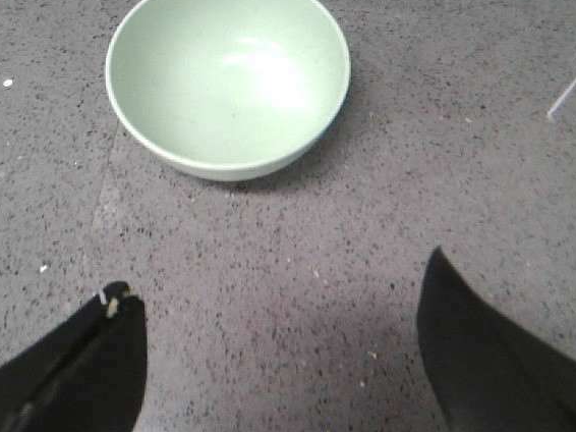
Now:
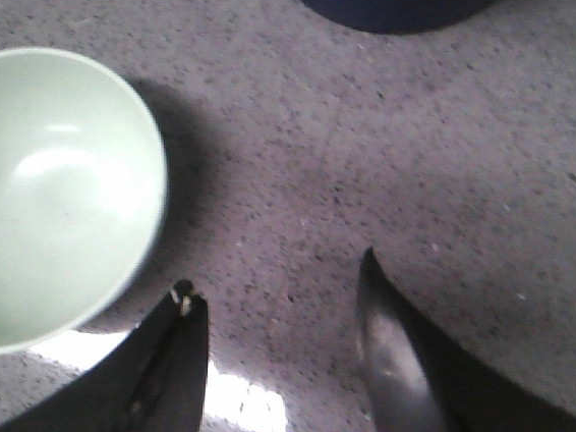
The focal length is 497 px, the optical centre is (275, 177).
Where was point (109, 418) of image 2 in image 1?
on the gripper
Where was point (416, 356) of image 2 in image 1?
on the gripper
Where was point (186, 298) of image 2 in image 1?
on the gripper
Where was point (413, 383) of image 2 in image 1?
on the gripper
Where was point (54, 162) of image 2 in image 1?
out of view
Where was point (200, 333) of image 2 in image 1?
on the gripper
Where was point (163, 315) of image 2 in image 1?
on the gripper
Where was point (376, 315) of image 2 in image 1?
on the gripper
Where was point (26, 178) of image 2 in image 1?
out of view
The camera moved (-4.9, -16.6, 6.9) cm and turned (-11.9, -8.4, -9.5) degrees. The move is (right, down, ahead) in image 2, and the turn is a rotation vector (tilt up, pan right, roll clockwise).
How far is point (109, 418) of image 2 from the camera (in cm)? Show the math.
Same point in image 1: it moves with the camera, so can't triangulate
Depth by eye ≈ 6.5 cm
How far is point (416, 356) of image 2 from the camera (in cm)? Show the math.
Same point in image 1: it moves with the camera, so can't triangulate
Depth by eye ≈ 7.9 cm
